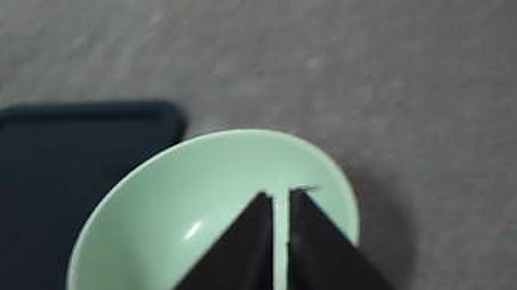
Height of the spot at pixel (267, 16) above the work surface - 0.0cm
